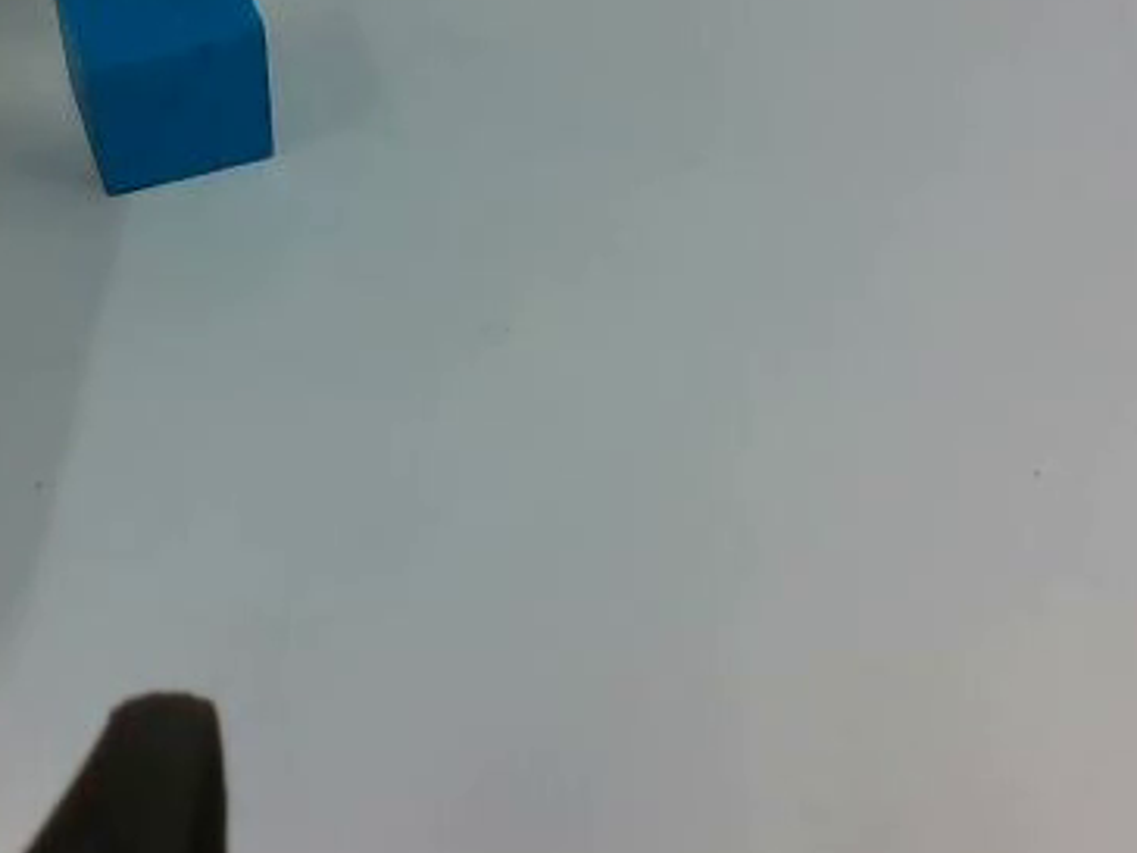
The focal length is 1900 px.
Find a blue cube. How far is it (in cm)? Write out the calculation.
Position in the image: (160, 23)
Endpoints: (70, 77), (264, 31)
Size in pixels = √((264 − 70)² + (77 − 31)²) = 199 px
Real size ≈ 5.2 cm
Distance = focal length × real size / size in pixels = 1900 × 5.2 / 199 = 49.6 cm
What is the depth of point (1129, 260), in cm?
49.7
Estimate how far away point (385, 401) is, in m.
0.476
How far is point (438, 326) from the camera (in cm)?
49.1
